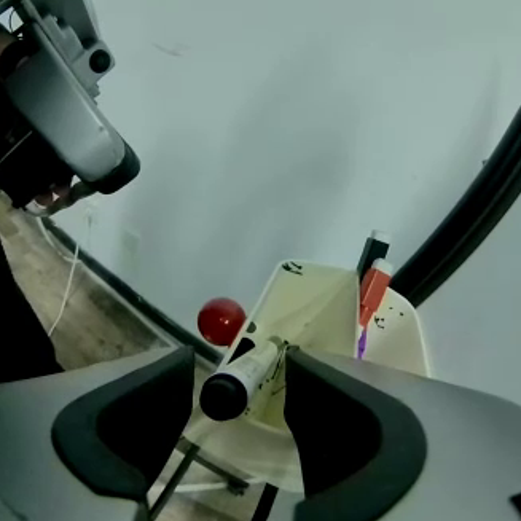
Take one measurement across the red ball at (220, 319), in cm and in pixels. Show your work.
Physical size ≈ 3.0 cm
Edge pixels: (209, 342), (230, 299)
Apparent size = √((230 - 209)² + (342 - 299)²) = 48 px
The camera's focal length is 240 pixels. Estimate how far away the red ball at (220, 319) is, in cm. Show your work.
Depth = focal length · physical size / apparent size = 240 · 3.0 / 48 = 15.0 cm
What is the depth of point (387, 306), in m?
0.161
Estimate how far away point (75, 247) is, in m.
1.038
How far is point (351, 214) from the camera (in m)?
0.567
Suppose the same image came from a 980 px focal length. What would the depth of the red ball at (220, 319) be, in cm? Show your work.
Depth = focal length · physical size / apparent size = 980 · 3.0 / 48 = 61.2 cm
